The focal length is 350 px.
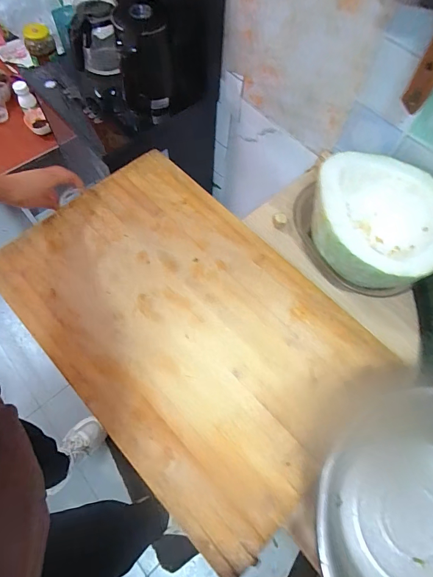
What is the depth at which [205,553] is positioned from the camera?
0.419 metres

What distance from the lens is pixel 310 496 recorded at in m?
0.440

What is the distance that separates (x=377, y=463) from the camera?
46.4 centimetres

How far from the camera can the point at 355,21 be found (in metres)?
0.479

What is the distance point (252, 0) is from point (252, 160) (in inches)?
12.60

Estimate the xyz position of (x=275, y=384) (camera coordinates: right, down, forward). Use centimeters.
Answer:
(8.2, 13.2, 49.0)

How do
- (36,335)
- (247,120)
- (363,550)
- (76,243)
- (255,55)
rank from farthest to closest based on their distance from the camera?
(247,120) → (255,55) → (76,243) → (36,335) → (363,550)

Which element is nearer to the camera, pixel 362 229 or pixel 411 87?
pixel 411 87

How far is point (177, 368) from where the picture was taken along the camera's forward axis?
0.493m

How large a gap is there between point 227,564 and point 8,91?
1.267 meters

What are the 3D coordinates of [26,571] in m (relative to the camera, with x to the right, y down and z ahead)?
(-0.109, 0.162, 0.208)

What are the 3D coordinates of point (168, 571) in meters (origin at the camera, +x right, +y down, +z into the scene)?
(-0.135, 0.789, 1.015)

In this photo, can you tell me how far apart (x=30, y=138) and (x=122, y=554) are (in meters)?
1.084

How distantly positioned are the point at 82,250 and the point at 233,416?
34.7 cm

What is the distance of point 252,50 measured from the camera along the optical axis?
2.071ft

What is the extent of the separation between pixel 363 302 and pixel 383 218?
0.460ft

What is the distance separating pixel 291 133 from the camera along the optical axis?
2.305 ft

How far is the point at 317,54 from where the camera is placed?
0.559 m

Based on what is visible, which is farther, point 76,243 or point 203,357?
point 76,243

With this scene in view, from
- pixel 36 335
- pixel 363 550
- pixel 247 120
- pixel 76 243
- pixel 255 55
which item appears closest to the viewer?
pixel 363 550

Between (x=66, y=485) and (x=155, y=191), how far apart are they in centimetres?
86.6

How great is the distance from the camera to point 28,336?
1.232 m

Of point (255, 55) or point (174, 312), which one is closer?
point (174, 312)
